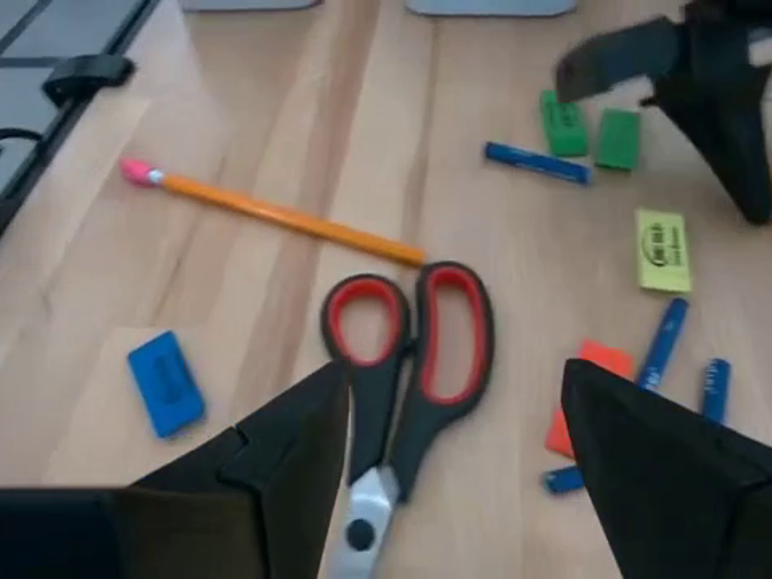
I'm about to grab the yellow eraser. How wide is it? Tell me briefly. Just about 2.1 cm.
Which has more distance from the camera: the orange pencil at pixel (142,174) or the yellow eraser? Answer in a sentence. The farther one is the orange pencil.
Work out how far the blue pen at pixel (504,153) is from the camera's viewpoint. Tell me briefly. Somewhere near 27.4 cm.
